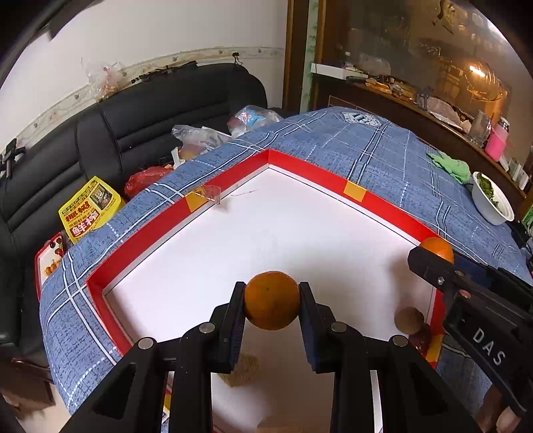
<question>How wide is the orange at (270, 293), for grasping purposes?</question>
<answer>1.2 in</answer>
<question>Need the closer of the orange at (270, 293) and the red-rimmed tray at (287, 215) to the camera.</question>
<answer>the orange</answer>
